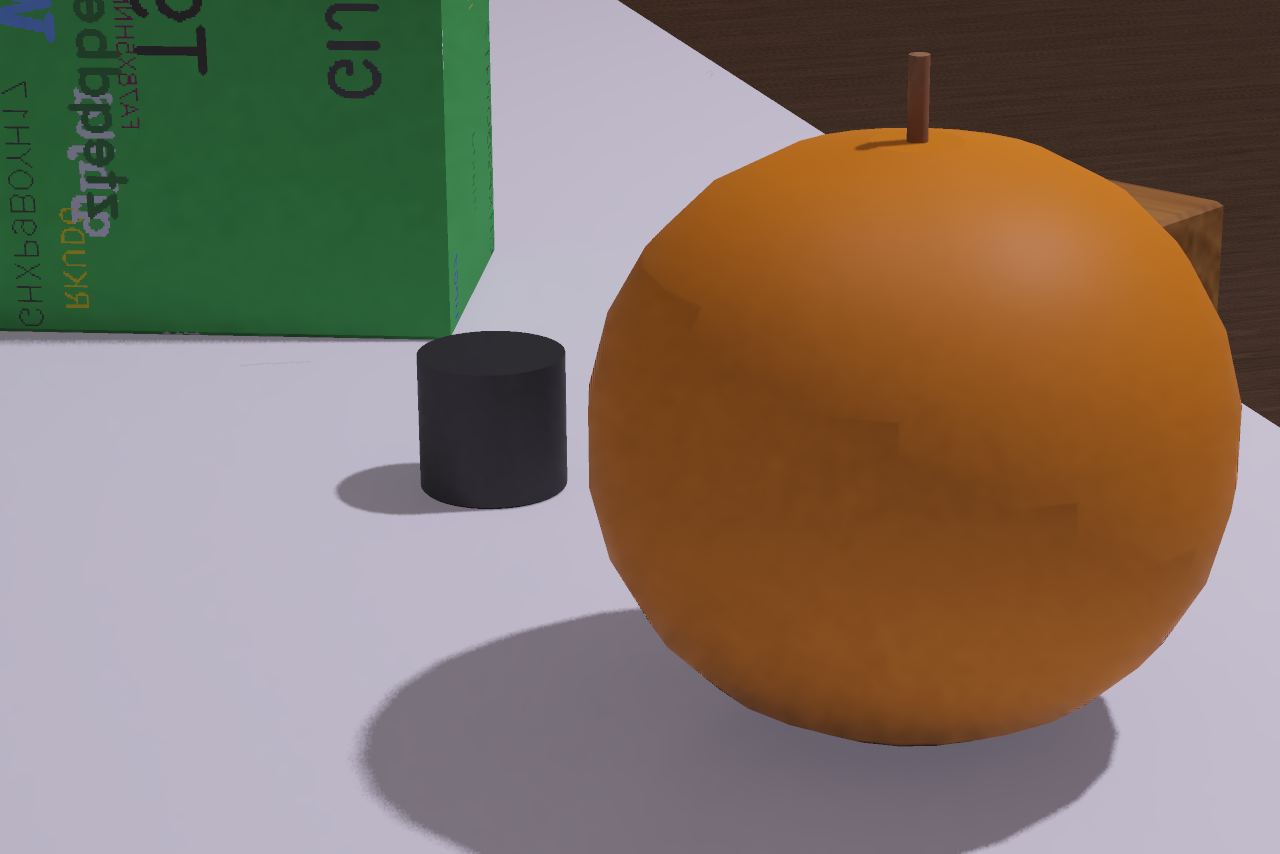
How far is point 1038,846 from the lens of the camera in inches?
12.80

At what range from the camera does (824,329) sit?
314 mm

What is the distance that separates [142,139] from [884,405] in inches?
8.74

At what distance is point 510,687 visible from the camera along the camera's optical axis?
0.37 m

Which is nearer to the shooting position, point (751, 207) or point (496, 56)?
point (751, 207)

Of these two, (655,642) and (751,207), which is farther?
(655,642)

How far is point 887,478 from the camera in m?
0.31

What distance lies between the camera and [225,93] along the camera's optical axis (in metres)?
0.49

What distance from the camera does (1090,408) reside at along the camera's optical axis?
31.4 cm

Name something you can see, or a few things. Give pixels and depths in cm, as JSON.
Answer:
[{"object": "cap", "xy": [492, 419], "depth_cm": 42.2}]

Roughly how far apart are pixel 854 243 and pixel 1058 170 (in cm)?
3.0

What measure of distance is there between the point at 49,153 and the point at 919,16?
167.10 inches

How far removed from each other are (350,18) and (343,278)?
45 mm

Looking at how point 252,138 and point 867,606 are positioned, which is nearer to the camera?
point 867,606

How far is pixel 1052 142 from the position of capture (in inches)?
151.58

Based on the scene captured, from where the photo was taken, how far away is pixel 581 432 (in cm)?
45.9

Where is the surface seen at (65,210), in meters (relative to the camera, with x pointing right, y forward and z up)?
(-0.099, 0.503, 0.037)

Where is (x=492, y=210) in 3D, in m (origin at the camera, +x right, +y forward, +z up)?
(-0.028, 0.553, 0.041)
